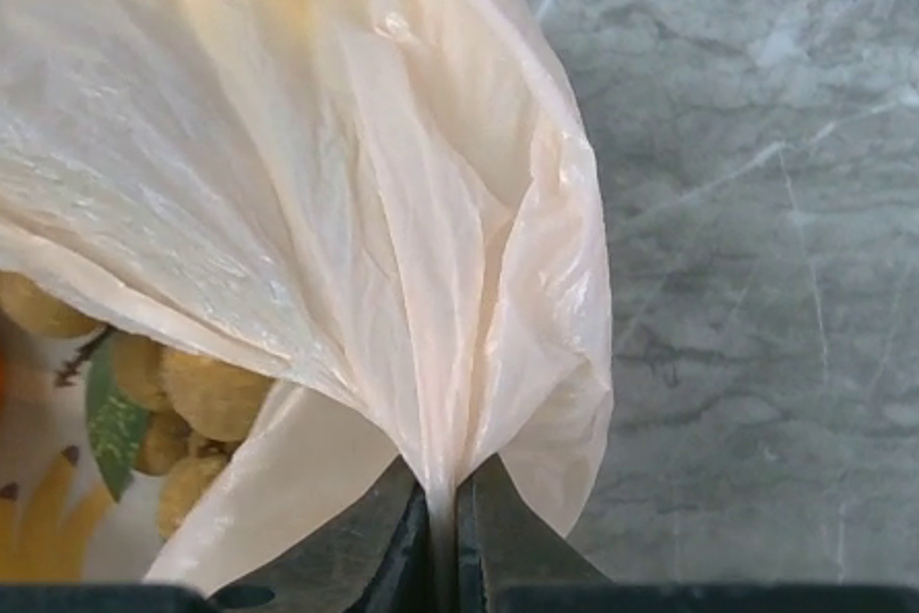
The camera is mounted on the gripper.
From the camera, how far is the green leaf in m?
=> About 0.233 m.
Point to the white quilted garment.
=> Not in the image.
